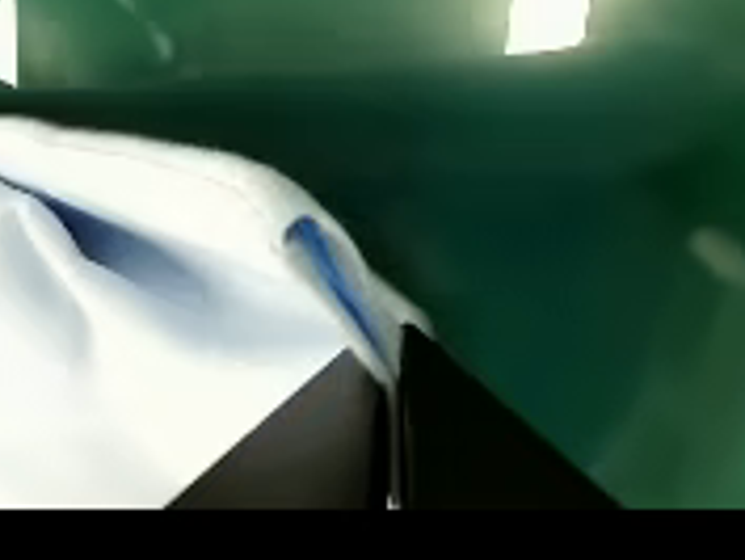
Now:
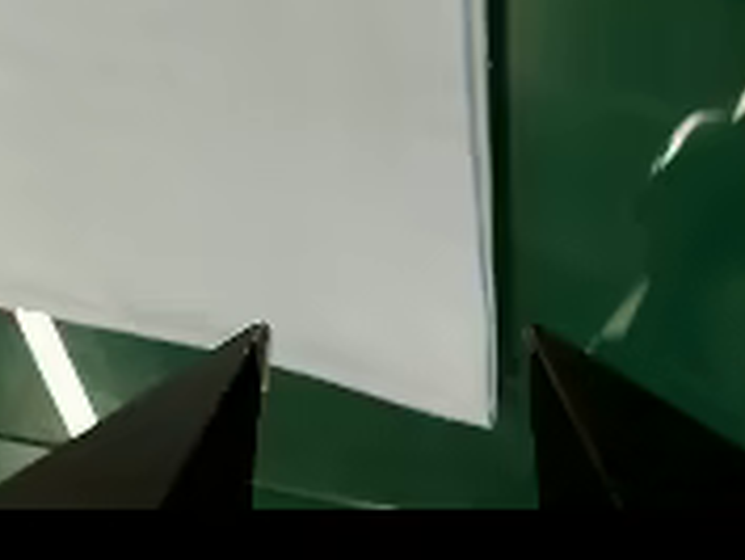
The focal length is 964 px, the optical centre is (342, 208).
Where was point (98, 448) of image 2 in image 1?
on the gripper
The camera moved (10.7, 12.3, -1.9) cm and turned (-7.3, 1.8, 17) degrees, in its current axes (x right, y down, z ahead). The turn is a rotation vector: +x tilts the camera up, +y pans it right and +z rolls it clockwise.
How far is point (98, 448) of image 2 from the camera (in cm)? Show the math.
Match in image 1: it moves with the camera, so can't triangulate
Depth ~ 11.6 cm
